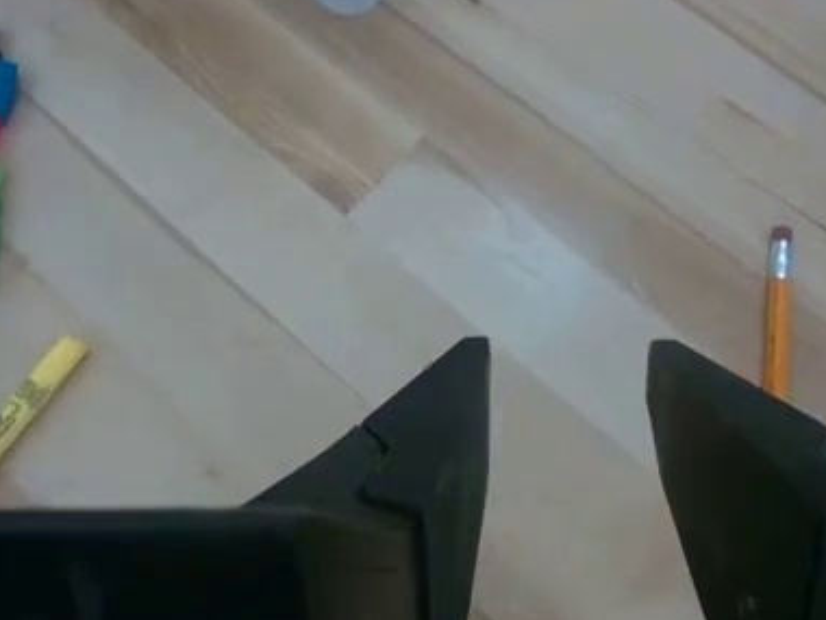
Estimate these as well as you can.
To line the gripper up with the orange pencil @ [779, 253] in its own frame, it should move 3.5 inches right and 1.5 inches down.
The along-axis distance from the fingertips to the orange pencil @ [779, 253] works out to 5.7 inches.
